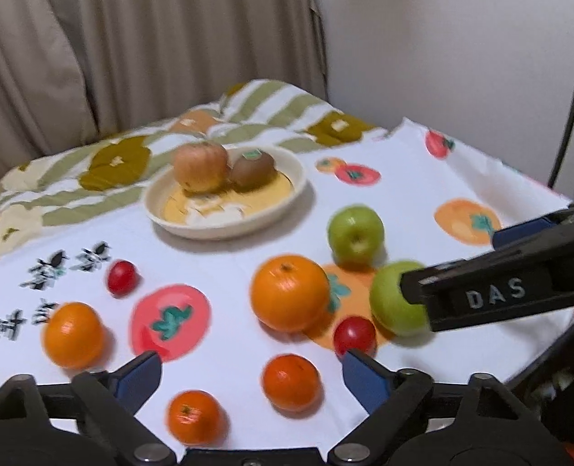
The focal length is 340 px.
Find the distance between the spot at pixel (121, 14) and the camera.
1013 mm.
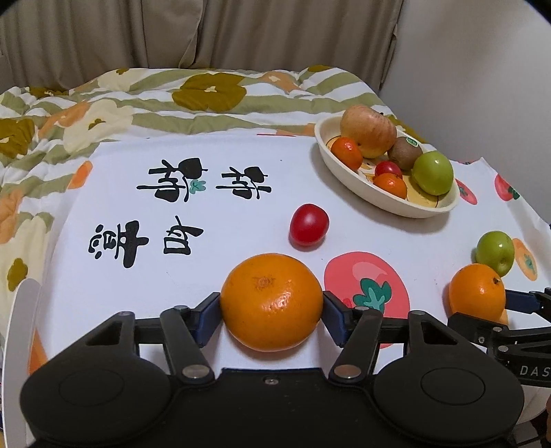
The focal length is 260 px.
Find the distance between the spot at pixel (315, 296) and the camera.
132 mm.
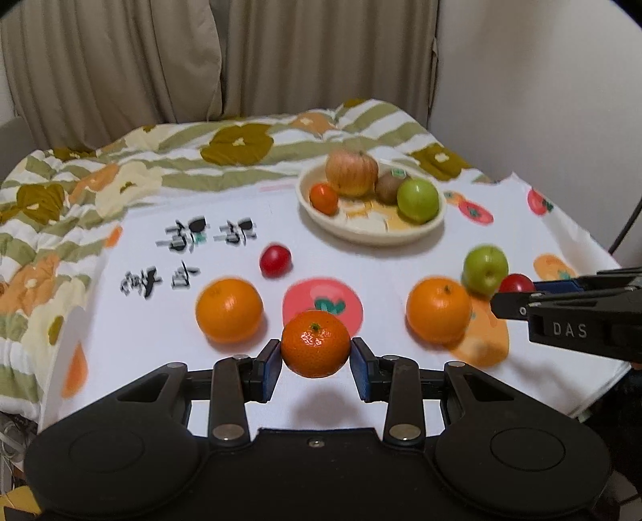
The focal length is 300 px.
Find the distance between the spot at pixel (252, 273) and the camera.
309 mm.
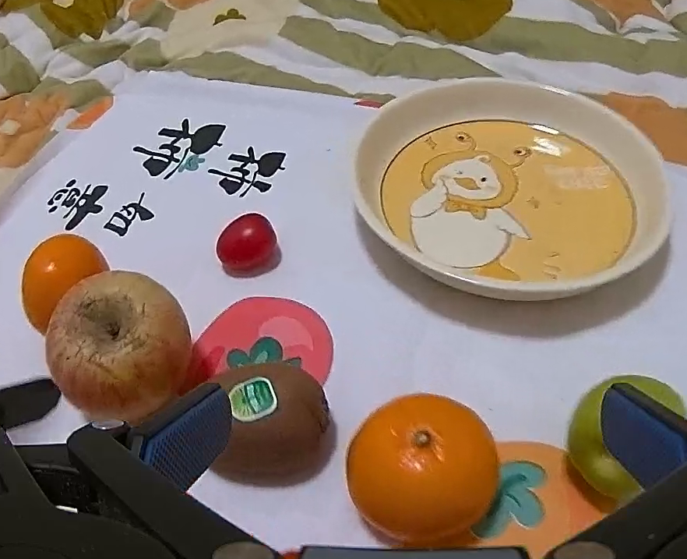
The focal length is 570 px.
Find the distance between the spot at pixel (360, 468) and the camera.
217 mm.
